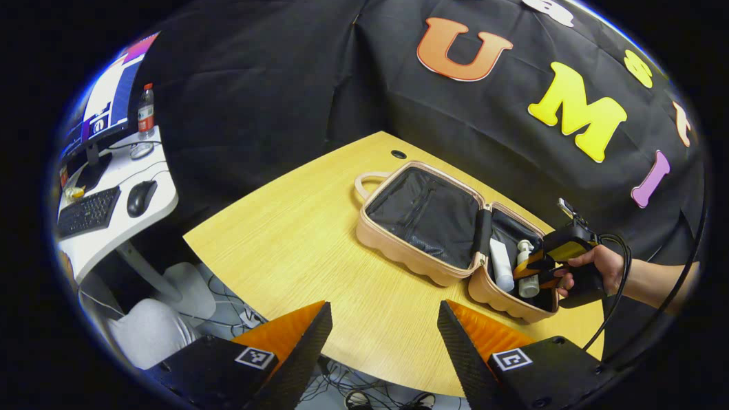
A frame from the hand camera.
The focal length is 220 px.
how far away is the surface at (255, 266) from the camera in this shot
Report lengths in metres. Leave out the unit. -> 0.267
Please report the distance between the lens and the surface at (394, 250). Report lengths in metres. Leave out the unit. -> 0.321
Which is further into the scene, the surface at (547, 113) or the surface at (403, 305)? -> surface at (547, 113)
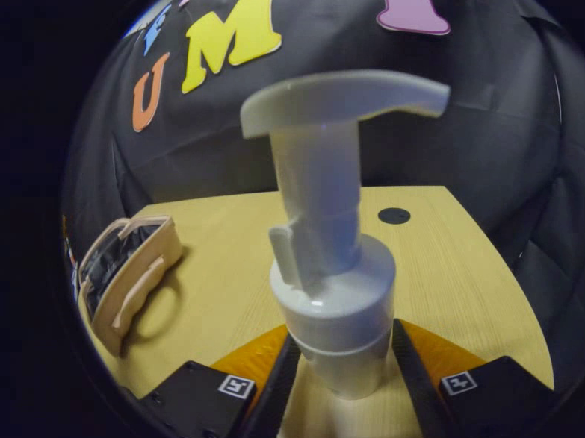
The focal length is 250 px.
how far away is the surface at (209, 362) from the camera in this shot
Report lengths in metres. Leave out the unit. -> 0.209
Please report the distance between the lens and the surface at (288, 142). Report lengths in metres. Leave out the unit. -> 0.066
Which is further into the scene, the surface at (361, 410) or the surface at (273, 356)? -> surface at (361, 410)
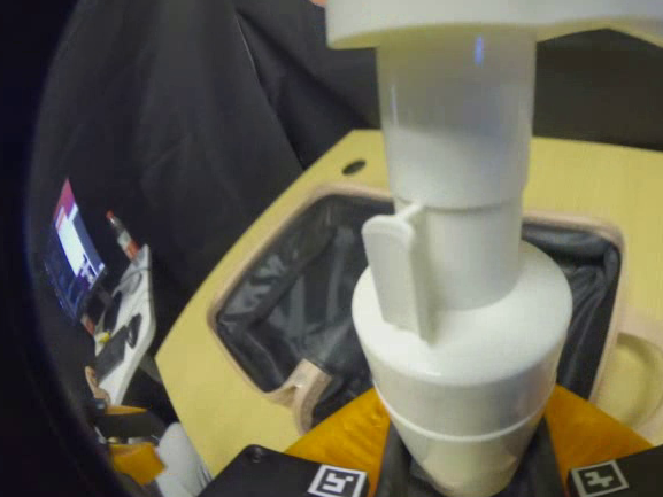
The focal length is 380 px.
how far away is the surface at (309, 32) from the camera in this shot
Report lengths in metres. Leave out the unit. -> 0.604
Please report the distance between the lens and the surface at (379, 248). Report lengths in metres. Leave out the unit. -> 0.065
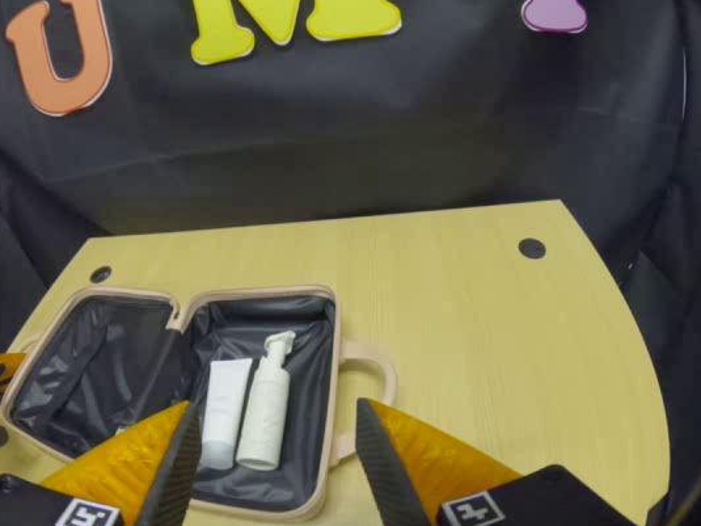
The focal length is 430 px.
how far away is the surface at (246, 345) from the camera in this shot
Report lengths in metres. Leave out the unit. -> 0.592
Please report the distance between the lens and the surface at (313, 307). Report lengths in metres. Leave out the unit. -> 0.605
